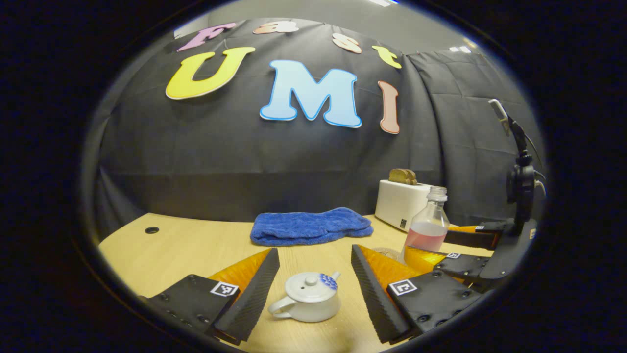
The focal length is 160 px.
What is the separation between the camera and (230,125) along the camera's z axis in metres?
0.427

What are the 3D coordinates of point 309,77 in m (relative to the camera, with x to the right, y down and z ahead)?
(-0.015, -0.461, 0.485)

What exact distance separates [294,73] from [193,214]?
703mm

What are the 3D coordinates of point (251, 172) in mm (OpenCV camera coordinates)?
(-197, -34, 468)

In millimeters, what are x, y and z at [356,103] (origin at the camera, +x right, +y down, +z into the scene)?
(179, -369, 556)

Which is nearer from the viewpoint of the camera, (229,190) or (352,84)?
(229,190)

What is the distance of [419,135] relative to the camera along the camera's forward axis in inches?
25.97

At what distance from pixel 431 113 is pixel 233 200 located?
109.4cm

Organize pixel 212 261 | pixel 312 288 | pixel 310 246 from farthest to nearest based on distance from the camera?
1. pixel 310 246
2. pixel 212 261
3. pixel 312 288

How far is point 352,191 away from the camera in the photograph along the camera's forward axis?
59.1 centimetres

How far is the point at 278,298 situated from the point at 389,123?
796mm

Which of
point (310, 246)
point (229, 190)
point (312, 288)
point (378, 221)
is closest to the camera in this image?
point (312, 288)

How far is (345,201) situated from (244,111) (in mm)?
520

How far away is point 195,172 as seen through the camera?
1.326ft

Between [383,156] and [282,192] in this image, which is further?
[383,156]

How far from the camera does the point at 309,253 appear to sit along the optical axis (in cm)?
32.7

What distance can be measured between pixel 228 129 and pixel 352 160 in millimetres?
459

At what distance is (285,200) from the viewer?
518 millimetres

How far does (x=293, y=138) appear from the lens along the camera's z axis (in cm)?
49.6

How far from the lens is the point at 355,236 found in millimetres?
410

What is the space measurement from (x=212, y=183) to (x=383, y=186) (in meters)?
0.600

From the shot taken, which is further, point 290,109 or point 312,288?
point 290,109

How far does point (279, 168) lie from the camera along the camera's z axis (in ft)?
1.626
